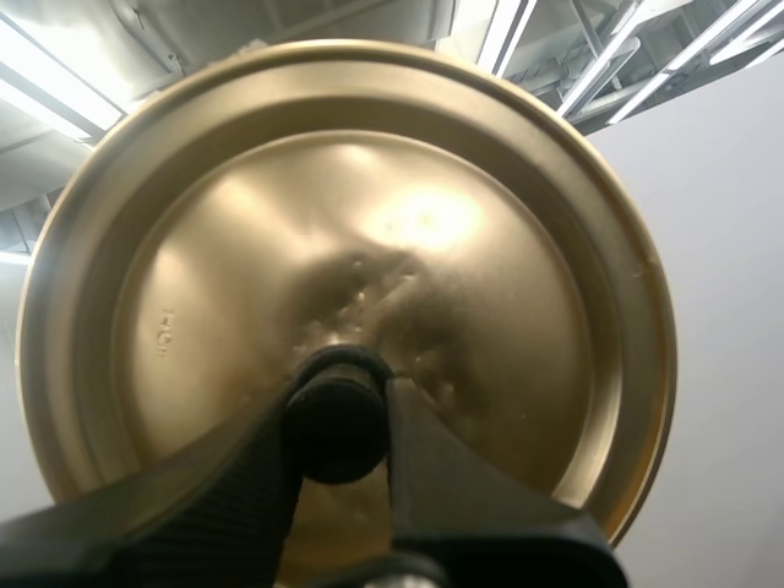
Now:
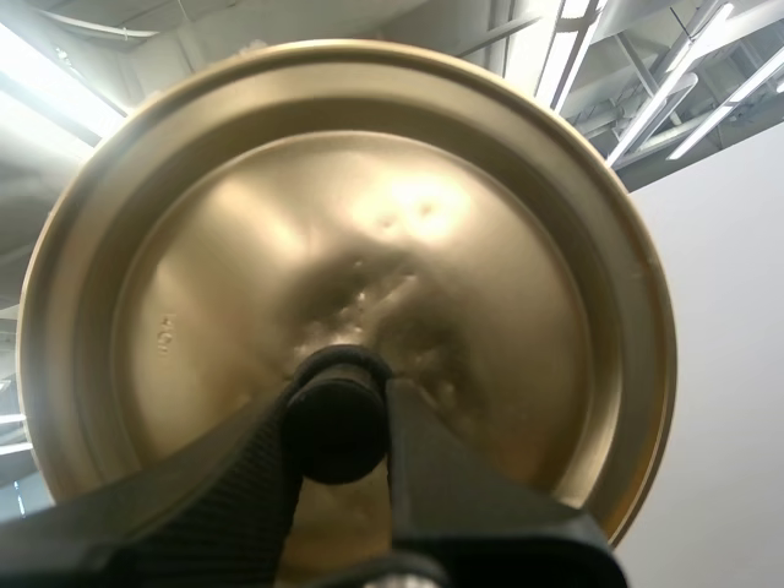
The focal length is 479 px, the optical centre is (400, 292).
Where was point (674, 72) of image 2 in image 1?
[618, 35]
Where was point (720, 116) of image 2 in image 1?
[658, 84]
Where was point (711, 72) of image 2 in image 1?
[652, 38]
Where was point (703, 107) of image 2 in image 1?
[643, 73]
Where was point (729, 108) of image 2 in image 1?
[666, 76]
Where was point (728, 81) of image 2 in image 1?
[666, 49]
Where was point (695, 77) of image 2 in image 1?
[637, 42]
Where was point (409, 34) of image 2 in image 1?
out of view
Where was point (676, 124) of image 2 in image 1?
[617, 88]
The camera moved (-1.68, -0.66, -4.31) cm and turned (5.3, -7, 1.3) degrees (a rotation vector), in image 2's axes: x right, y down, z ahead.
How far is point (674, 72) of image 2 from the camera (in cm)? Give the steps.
Match in image 1: (618, 35)
Lens distortion: small
With the camera's turn undone = (618, 35) rotated by (-5.3, 7, -1.3) degrees = (675, 70)
Shift in y = 70 - 72 = -2 px, too small to triangulate
Depth by eye ≈ 375.9 cm
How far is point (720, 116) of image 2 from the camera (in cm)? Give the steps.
Match in image 1: (658, 84)
Lens distortion: small
With the camera's turn undone = (658, 84) rotated by (-5.3, 7, -1.3) degrees = (723, 115)
Shift in x = 723 - 720 = 3 px, too small to triangulate
Depth by eye ≈ 479.7 cm
